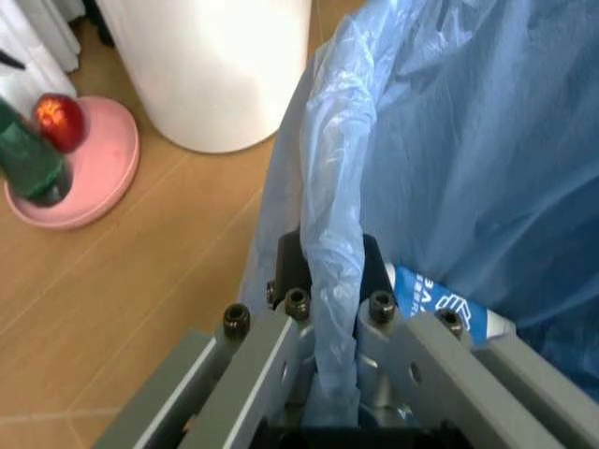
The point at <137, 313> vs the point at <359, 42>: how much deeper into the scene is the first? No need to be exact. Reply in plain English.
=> Along the optical axis, the point at <137, 313> is offset behind the point at <359, 42> by 34 centimetres.
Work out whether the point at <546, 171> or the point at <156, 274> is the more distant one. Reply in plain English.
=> Checking the point at <546, 171> against the point at <156, 274>, the farther from the camera turns out to be the point at <156, 274>.
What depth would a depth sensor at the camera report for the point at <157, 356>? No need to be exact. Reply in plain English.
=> The estimated depth of the point at <157, 356> from the camera is 44 centimetres.
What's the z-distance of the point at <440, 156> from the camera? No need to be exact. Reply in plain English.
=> The point at <440, 156> sits 19 centimetres from the camera.
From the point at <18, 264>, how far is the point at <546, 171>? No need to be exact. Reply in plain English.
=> The vector from the point at <18, 264> to the point at <546, 171> has a length of 67 centimetres.
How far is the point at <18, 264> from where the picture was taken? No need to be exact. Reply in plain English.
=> The depth of the point at <18, 264> is 48 centimetres.
